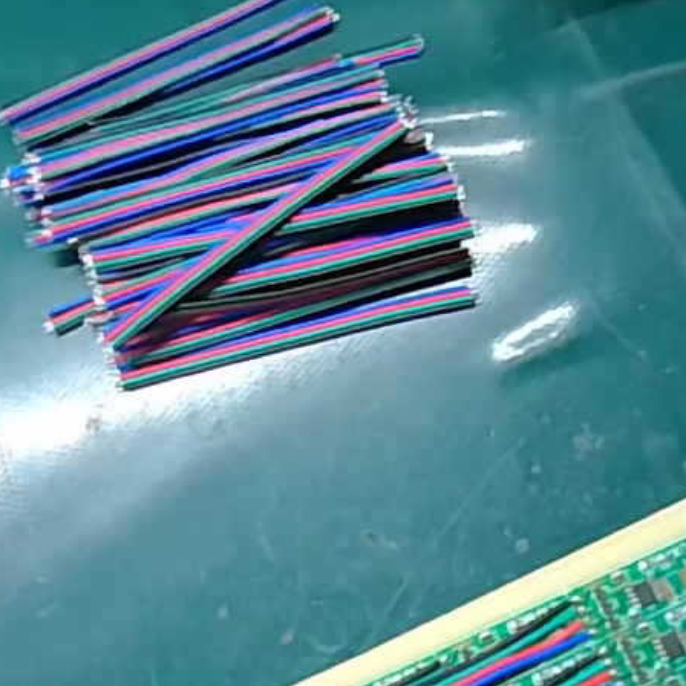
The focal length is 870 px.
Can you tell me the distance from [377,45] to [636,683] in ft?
0.60

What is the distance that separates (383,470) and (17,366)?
0.330ft

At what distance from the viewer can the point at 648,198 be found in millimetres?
239

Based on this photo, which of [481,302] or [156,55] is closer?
[481,302]

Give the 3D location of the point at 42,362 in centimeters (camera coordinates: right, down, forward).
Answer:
(-8.0, 0.5, 23.0)

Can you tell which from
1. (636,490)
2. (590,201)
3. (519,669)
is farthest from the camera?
(590,201)

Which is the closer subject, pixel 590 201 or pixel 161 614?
pixel 161 614

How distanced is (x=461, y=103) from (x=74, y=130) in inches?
4.34

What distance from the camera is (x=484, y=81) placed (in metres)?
0.25

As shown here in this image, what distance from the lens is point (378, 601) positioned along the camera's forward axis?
0.21 meters

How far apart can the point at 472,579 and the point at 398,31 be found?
15.6cm

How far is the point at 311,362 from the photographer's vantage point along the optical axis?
0.747 feet

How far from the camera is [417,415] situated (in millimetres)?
222

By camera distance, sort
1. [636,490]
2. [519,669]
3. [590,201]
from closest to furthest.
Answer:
[519,669], [636,490], [590,201]

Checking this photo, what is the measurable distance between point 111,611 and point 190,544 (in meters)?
0.03

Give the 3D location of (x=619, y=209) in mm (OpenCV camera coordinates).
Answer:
(76, -37, 239)

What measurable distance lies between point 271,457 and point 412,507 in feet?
0.12

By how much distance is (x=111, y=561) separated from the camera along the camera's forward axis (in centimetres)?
21.2

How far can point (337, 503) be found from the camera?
0.21 m

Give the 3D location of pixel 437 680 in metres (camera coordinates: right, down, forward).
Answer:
(0.021, 0.074, 0.188)

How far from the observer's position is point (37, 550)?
0.21 meters

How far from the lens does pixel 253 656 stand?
0.20m

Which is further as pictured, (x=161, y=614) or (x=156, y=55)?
(x=156, y=55)
